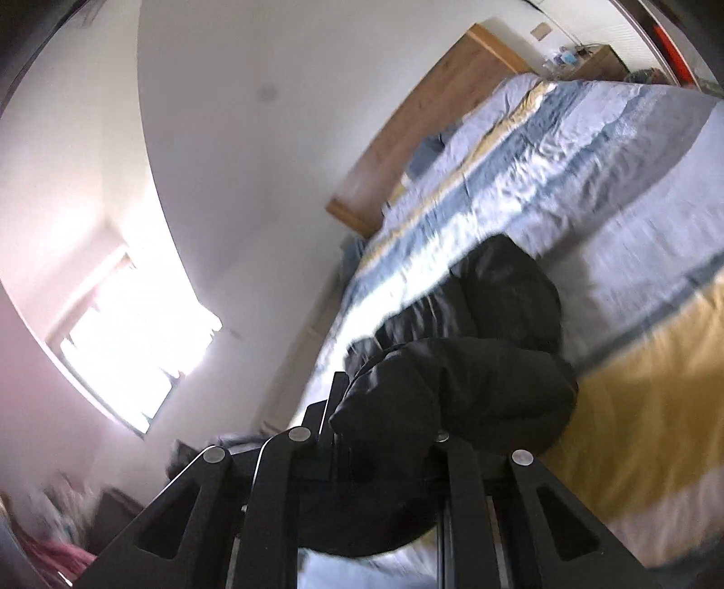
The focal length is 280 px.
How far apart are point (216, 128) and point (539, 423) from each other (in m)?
1.95

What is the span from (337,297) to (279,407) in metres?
1.07

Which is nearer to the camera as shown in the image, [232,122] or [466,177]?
[466,177]

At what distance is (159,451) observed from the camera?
103.0 centimetres

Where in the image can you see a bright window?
(135, 335)

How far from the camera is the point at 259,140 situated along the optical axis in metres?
1.61

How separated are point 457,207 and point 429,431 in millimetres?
1014

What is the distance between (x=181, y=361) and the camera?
1.39 m

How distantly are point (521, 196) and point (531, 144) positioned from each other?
307 mm

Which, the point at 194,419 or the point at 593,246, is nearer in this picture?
the point at 593,246

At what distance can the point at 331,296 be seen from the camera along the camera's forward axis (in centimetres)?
232.7

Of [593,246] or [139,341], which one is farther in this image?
[139,341]

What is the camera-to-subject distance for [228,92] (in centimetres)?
116.8

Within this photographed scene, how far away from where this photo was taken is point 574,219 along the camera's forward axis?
1.178 feet

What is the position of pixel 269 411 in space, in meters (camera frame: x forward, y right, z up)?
(1.553, -0.603, -0.629)

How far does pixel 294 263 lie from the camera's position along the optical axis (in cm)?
223.7

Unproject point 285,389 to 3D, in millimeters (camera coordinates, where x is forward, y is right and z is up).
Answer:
(1694, -533, -523)

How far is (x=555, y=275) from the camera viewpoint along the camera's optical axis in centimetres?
35.5
